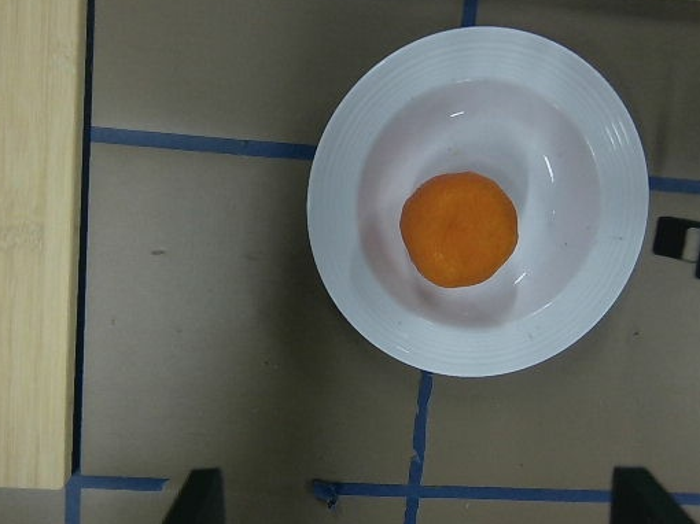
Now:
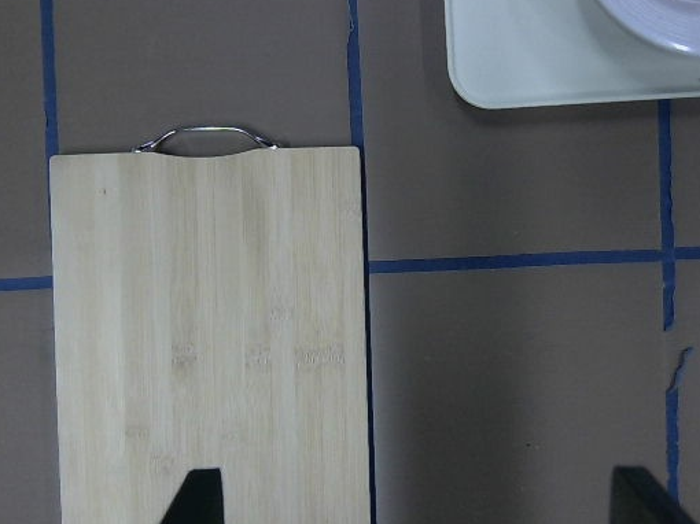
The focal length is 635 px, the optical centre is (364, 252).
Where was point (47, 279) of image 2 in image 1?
out of view
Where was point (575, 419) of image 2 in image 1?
[320, 339]
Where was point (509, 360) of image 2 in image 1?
[251, 265]
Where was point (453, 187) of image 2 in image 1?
[202, 45]
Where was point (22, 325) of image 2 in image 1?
out of view
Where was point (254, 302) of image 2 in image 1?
out of view
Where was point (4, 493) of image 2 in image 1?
out of view
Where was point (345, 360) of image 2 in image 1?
[46, 243]
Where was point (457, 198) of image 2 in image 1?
[206, 60]
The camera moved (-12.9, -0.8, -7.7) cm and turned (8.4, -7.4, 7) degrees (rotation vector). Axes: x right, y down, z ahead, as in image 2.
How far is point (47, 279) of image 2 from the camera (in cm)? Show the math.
Match in image 1: out of view, so can't triangulate
Depth by eye ≈ 50.5 cm
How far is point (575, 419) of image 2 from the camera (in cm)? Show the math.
Match in image 1: (320, 339)
Lens distortion: small
Without the rotation = (320, 339) rotated by (-8.4, 7.4, -7) degrees = (419, 436)
Disparity in x = 419 - 575 = -156 px
Pixels from centre = 419 - 364 = 55 px
Depth = (focal length × move right - pixels from centre × move ahead) / disparity = (635 × (-12.9) - 55 × (-7.7)) / (-156) = (-8191.5 - (-423.5)) / (-156) = -7768 / (-156) = 49.8 cm
